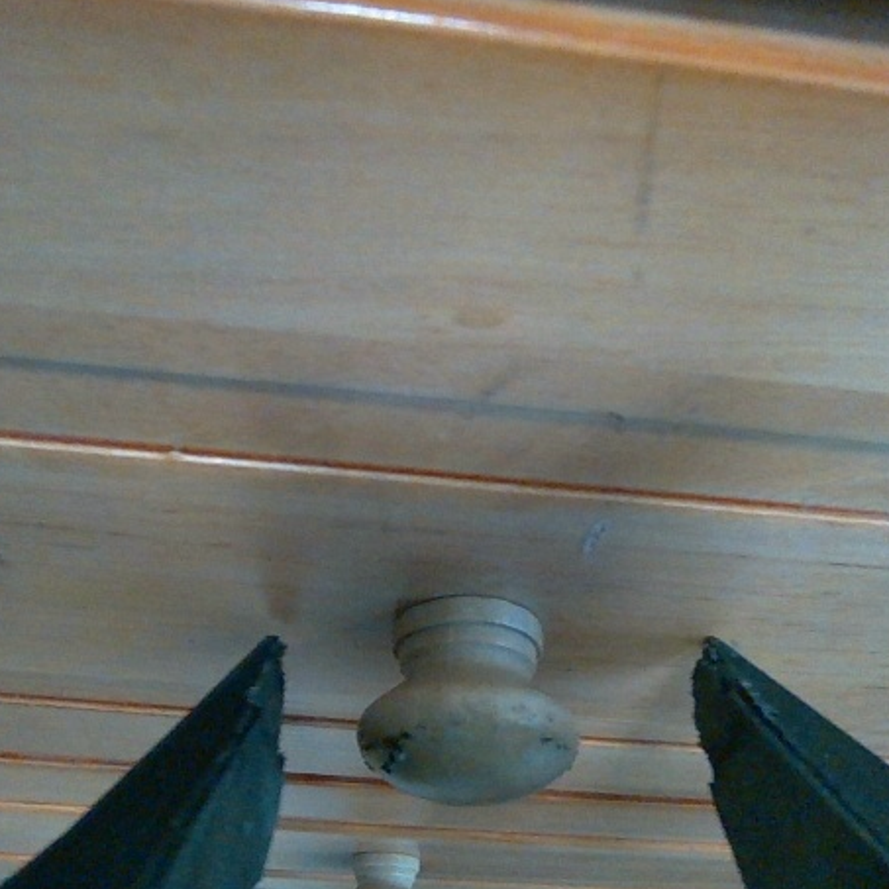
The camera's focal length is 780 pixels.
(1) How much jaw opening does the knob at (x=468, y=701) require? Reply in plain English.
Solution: Close to 0.019 m.
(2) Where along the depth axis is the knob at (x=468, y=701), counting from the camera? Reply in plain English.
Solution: About 0.081 m.
